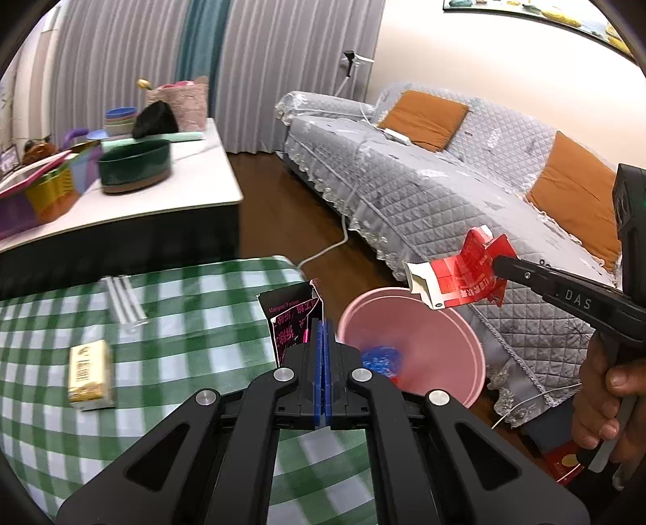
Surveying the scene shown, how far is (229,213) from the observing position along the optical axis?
0.318m

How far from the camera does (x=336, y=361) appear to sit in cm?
8.7

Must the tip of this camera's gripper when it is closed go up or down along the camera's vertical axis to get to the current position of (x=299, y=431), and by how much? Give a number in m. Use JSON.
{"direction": "down", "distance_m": 0.121}

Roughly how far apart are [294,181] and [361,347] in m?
1.342

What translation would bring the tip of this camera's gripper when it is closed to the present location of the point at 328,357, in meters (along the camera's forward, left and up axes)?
(-0.040, -0.002, -0.001)

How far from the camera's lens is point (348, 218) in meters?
1.061

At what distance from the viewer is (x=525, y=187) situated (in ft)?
2.729

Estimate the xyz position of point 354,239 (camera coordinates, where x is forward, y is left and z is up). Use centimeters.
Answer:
(111.2, -14.2, 10.8)

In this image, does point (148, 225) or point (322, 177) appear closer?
point (148, 225)

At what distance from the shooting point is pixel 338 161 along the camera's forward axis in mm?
1035

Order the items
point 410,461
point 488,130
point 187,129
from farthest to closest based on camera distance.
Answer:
point 488,130 > point 187,129 > point 410,461

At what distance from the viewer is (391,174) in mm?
761

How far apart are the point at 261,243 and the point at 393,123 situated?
1.095 m

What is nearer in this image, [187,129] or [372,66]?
[187,129]

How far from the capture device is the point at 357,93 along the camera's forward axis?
193.3 centimetres

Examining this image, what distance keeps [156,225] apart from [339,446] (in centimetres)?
33.3

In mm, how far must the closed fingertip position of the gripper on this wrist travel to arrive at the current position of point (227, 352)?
162

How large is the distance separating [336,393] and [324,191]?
3.864 ft

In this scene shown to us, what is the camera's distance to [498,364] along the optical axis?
1.588ft

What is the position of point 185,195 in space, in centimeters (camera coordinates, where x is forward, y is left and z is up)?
(30.1, 19.3, 9.5)

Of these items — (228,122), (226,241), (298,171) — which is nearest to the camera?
(226,241)

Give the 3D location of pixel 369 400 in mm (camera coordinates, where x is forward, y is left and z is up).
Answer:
(67, -14, -42)

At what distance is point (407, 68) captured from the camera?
1.441 m

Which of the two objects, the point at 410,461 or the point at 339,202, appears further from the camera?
the point at 339,202

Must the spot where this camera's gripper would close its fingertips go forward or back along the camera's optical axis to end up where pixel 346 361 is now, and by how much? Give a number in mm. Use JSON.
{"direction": "back", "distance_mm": 42}

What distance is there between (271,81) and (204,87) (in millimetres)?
1386

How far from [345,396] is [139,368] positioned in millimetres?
250
